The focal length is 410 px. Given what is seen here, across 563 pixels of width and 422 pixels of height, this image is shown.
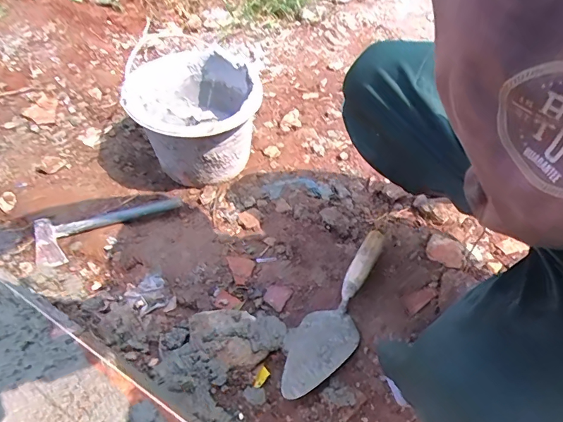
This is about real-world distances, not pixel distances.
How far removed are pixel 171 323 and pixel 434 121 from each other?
0.506m

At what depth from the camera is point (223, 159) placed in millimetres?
807

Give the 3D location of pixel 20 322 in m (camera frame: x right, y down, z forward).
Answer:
(-0.290, 0.125, 0.462)

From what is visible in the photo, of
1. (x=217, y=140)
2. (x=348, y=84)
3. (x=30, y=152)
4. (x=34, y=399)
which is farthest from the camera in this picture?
(x=30, y=152)

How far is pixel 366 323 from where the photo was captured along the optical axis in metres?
0.654

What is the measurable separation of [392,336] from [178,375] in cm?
32.3

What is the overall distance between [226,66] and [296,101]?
0.830 feet

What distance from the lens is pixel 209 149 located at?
0.769 metres

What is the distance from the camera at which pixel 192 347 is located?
1.992 ft

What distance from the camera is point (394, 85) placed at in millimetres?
515

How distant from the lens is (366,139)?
0.630m

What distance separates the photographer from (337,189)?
0.851 metres

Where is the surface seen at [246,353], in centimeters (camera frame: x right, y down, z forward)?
(-5.1, 20.7, 60.6)

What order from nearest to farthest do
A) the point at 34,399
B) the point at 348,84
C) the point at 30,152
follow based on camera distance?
the point at 34,399 → the point at 348,84 → the point at 30,152

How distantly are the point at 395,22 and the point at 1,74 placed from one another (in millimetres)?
1143

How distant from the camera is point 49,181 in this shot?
87.5cm

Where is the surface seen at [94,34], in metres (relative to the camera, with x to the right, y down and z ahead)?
(-0.535, -0.503, 1.185)

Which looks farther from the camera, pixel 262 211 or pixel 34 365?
pixel 262 211

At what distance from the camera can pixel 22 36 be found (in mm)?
1189

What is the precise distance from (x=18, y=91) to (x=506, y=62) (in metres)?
1.194

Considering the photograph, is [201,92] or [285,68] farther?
[285,68]

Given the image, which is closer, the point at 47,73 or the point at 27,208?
the point at 27,208

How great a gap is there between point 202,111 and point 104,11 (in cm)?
68.3
